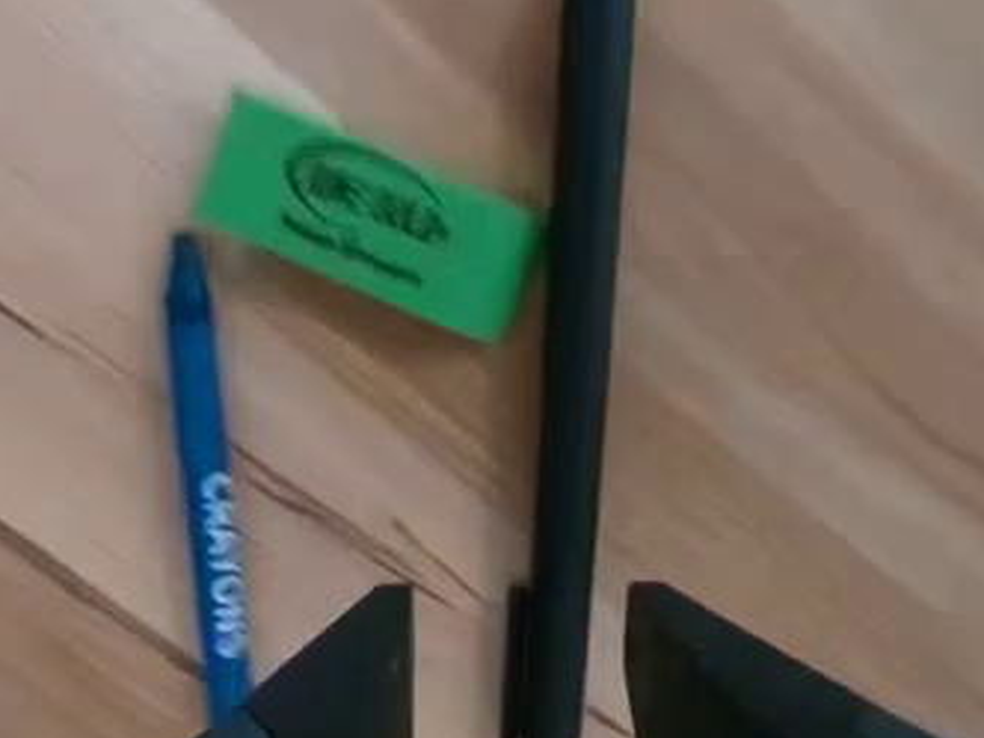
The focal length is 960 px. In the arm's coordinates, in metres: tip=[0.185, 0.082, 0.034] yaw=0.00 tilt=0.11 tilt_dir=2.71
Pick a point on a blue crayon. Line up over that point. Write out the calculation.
Blue crayon: at (208, 502)
Going straight down, the gripper lands at: (534, 488)
Error right in the image ~ -0.053 m
Error up in the image ~ -0.004 m
Image right, in the arm's axes = (cos(yaw), sin(yaw)) = (cos(0.00), sin(0.00)) = (1.000, 0.000)
Image up, in the arm's axes = (-sin(yaw), cos(yaw)) = (0.000, 1.000)
Move = error right * image right + error up * image up = -0.053 * (1.000, 0.000) + (-0.004) * (0.000, 1.000) = (-0.053, -0.004) m
New position = tip + move = (0.185, 0.082) + (-0.053, -0.004) = (0.132, 0.078) m
Distance to move = sqrt((-0.053)**2 + (-0.004)**2) = 0.053 m
Lined up already (within 0.02 m)? 0.053 >= 0.02, so no
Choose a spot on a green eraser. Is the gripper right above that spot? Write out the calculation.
Green eraser: at (366, 214)
Going straight down, the gripper lands at: (534, 488)
Error right in the image ~ -0.026 m
Error up in the image ~ 0.042 m
Image right, in the arm's axes = (cos(yaw), sin(yaw)) = (cos(0.00), sin(0.00)) = (1.000, 0.000)
Image up, in the arm's axes = (-sin(yaw), cos(yaw)) = (0.000, 1.000)
Move = error right * image right + error up * image up = -0.026 * (1.000, 0.000) + 0.042 * (0.000, 1.000) = (-0.026, 0.042) m
New position = tip + move = (0.185, 0.082) + (-0.026, 0.042) = (0.159, 0.124) m
Distance to move = sqrt((-0.026)**2 + 0.042**2) = 0.049 m
Lined up (within 0.02 m)? 0.049 >= 0.02, so no
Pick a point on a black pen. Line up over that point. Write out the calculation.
Black pen: at (573, 336)
Going straight down, the gripper lands at: (534, 488)
Error right in the image ~ 0.005 m
Error up in the image ~ 0.024 m
Image right, in the arm's axes = (cos(yaw), sin(yaw)) = (cos(0.00), sin(0.00)) = (1.000, 0.000)
Image up, in the arm's axes = (-sin(yaw), cos(yaw)) = (0.000, 1.000)
Move = error right * image right + error up * image up = 0.005 * (1.000, 0.000) + 0.024 * (0.000, 1.000) = (0.005, 0.024) m
New position = tip + move = (0.185, 0.082) + (0.005, 0.024) = (0.190, 0.106) m
Distance to move = sqrt(0.005**2 + 0.024**2) = 0.025 m
Lined up already (within 0.02 m)? 0.025 >= 0.02, so no
